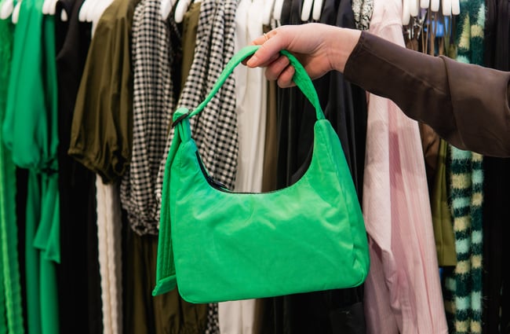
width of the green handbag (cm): 27
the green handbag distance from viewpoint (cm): 108
